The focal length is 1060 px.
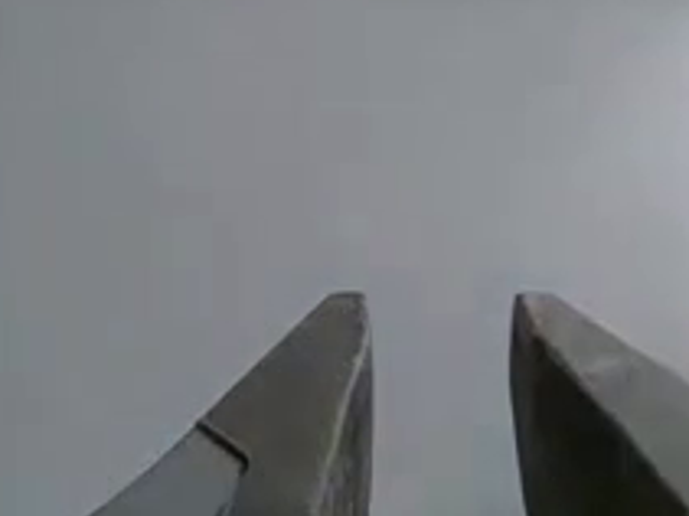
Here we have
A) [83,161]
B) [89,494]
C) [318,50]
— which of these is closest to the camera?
[89,494]

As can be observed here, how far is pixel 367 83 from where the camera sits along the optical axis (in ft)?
1.441

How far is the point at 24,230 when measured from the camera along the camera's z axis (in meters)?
0.360

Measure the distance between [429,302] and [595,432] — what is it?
11.04 inches

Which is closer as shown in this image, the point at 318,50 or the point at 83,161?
the point at 83,161

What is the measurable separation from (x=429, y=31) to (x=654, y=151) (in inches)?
4.48

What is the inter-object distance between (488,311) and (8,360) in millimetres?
155

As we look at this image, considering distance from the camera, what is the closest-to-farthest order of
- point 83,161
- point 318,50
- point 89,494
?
point 89,494
point 83,161
point 318,50

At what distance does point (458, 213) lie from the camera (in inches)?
15.37

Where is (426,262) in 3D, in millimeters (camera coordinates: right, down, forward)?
(29, 1, 371)

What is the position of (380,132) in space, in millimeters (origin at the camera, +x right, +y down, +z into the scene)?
(15, -51, 418)

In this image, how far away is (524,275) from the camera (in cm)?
37.2

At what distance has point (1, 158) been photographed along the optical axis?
0.383 metres

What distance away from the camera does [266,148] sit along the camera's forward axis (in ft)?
1.320

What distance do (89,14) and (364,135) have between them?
134 millimetres

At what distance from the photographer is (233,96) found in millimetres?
422

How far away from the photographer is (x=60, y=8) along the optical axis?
45.1cm

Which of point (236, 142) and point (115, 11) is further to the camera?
point (115, 11)

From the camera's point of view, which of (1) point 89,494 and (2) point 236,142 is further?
(2) point 236,142

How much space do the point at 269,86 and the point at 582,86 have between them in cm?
13.7

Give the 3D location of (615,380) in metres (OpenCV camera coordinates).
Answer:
(0.021, 0.009, 0.084)

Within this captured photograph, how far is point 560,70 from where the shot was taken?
46.1 centimetres

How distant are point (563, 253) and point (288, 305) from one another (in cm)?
10.4
